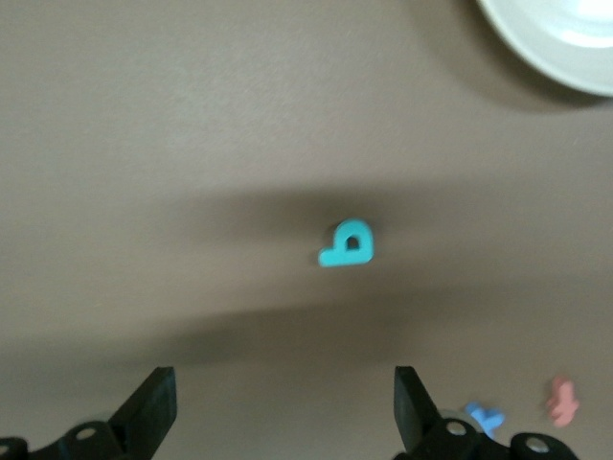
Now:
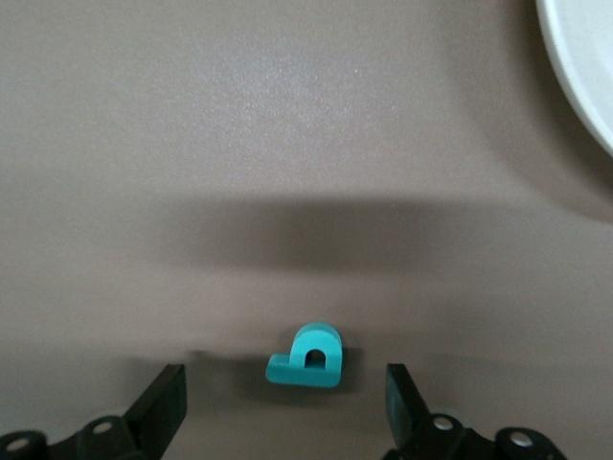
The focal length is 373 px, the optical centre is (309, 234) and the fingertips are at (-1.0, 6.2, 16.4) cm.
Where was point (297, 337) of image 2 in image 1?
[337, 230]
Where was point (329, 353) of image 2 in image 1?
[362, 237]
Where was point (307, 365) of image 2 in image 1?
[347, 249]
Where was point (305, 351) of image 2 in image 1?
[344, 238]
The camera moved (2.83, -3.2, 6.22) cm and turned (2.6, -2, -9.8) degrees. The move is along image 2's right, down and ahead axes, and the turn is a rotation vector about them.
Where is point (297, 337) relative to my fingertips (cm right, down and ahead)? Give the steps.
In image 1: (337, 230)
Lens distortion: small
With the camera's turn undone = (337, 230) rotated by (-2.6, 2, 9.8) degrees = (349, 253)
Shift in y = 253 - 337 = -84 px
Pixels from centre = 253 - 234 = 19 px
Depth = (focal length * move down - pixels from centre * move ahead) / shift = (373 * (-3.2) - 19 * 6.22) / (-84) = (-1193.6 - 118.18) / (-84) = -1311.78 / (-84) = 15.6 cm
Right of the camera = (x - centre x) * depth / focal length = (297 - 309) * 15.6 / 373 = -0.5 cm
Down from the camera = (y - centre y) * depth / focal length = (337 - 234) * 15.6 / 373 = 4.3 cm
From the fingertips = (right, down, depth) - fingertips = (-0.5, 4.3, 15.6) - (-1.0, 6.2, 16.4) = (0.5, -1.9, -0.8) cm
Between the fingers? no
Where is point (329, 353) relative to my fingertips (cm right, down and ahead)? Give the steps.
In image 1: (362, 237)
Lens distortion: small
With the camera's turn undone = (362, 237) rotated by (-2.6, 2, 9.8) degrees = (373, 264)
Shift in y = 264 - 353 = -89 px
Pixels from centre = 264 - 234 = 30 px
Depth = (focal length * move down - pixels from centre * move ahead) / shift = (373 * (-3.2) - 30 * 6.22) / (-89) = (-1193.6 - 186.6) / (-89) = -1380.2 / (-89) = 15.5 cm
Right of the camera = (x - centre x) * depth / focal length = (329 - 309) * 15.5 / 373 = 0.8 cm
Down from the camera = (y - centre y) * depth / focal length = (353 - 234) * 15.5 / 373 = 4.9 cm
From the fingertips = (right, down, depth) - fingertips = (0.8, 4.9, 15.5) - (-1.0, 6.2, 16.4) = (1.8, -1.3, -0.9) cm
Between the fingers? maybe
